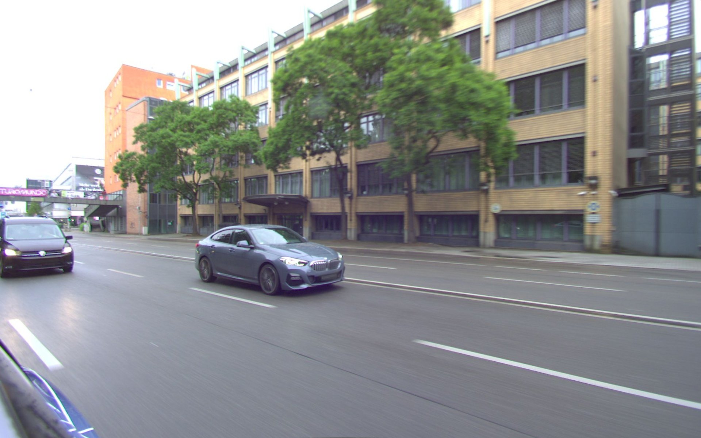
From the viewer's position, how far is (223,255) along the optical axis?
8549 mm

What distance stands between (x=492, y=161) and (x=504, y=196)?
3399 mm

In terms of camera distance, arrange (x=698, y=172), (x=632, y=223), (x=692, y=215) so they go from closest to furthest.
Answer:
(x=692, y=215) < (x=632, y=223) < (x=698, y=172)

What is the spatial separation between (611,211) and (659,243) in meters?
3.55

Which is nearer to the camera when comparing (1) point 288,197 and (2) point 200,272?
(2) point 200,272

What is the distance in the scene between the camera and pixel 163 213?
5419cm

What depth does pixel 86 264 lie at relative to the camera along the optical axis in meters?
14.4

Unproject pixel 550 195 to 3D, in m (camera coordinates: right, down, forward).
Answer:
(12.07, -1.30, 21.39)

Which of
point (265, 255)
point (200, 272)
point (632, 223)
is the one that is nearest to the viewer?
point (265, 255)

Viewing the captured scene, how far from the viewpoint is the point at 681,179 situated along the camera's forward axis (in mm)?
26801

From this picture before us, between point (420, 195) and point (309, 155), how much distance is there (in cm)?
978

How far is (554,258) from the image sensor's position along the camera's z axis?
606 inches

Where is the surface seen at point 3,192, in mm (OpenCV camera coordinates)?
(-43914, -3118, 46863)

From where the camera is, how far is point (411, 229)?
2753cm

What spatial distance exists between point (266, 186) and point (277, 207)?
3.74 metres

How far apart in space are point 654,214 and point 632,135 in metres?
10.6

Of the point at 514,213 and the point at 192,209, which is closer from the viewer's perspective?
the point at 514,213

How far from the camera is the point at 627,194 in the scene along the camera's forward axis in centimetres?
2283

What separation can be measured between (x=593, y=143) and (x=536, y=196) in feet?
13.0

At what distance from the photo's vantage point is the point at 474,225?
2551 cm

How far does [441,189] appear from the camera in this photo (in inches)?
1054

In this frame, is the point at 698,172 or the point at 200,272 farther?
the point at 698,172

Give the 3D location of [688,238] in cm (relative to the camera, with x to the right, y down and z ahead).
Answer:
(1820, 104, 1931)
